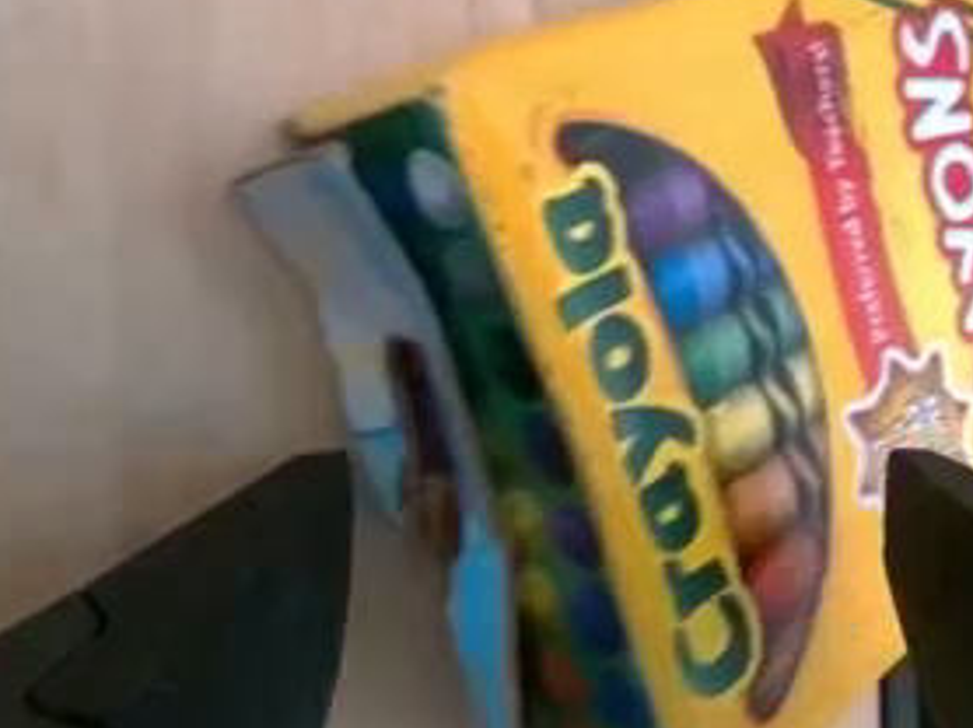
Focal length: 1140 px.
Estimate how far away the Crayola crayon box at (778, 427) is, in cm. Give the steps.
Real size ~ 7.0 cm
Edge pixels: (625, 3), (870, 682)
Apparent size = sqrt((870 - 625)**2 + (682 - 3)**2) = 722 px
Depth = focal length * real size / apparent size = 1140 * 7.0 / 722 = 11.1 cm
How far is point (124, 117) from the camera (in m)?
0.10
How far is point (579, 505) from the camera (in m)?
0.10
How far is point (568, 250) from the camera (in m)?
0.09
